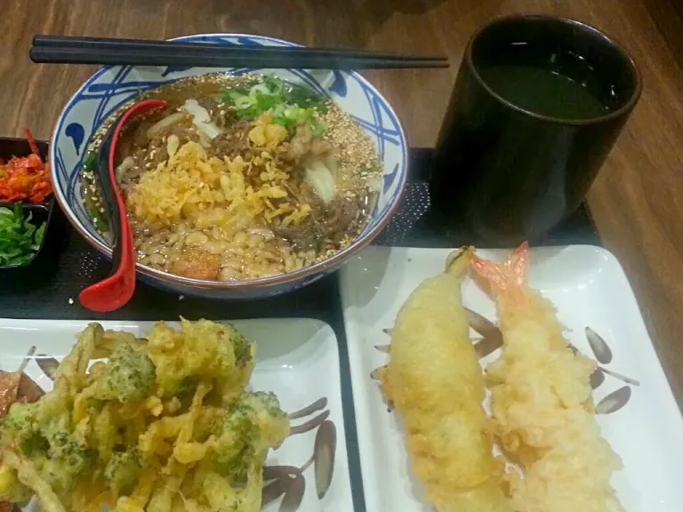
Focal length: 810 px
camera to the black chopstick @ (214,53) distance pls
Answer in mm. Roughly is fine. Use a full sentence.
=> The black chopstick @ (214,53) has a depth from the camera of 414 mm.
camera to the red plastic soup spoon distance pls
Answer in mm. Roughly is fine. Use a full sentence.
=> The red plastic soup spoon has a depth from the camera of 374 mm.
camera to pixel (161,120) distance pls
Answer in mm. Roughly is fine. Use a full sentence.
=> Pixel (161,120) has a depth from the camera of 434 mm.
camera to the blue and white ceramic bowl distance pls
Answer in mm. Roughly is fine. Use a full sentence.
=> The blue and white ceramic bowl has a depth from the camera of 439 mm.
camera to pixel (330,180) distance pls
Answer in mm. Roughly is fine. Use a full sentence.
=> Pixel (330,180) has a depth from the camera of 419 mm.
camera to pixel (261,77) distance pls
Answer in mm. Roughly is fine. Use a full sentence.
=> Pixel (261,77) has a depth from the camera of 456 mm.
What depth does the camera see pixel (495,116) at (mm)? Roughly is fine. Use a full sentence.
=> The camera is separated from pixel (495,116) by 375 mm.
